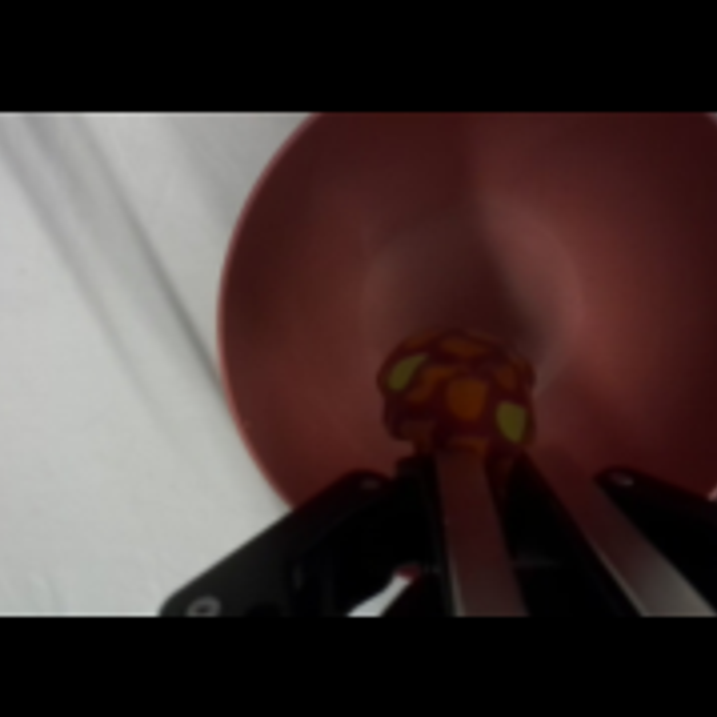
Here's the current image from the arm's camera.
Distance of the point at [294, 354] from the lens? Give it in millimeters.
188
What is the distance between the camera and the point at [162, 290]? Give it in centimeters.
21.9
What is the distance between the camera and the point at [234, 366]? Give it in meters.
0.160
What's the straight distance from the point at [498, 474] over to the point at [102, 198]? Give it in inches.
7.8
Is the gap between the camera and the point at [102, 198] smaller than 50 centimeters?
Yes.
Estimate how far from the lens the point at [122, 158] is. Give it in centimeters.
20.7
